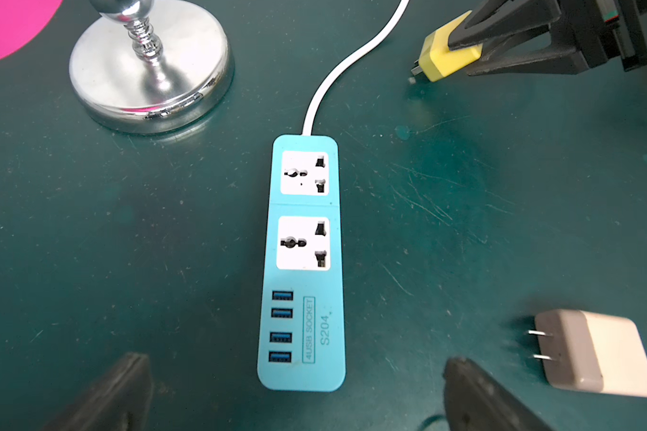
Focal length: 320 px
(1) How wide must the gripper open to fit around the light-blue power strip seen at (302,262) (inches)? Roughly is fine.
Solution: ~2 inches
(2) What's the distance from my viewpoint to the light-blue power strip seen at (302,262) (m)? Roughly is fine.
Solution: ~0.20 metres
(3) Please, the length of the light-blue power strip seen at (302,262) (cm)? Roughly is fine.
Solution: ~15 centimetres
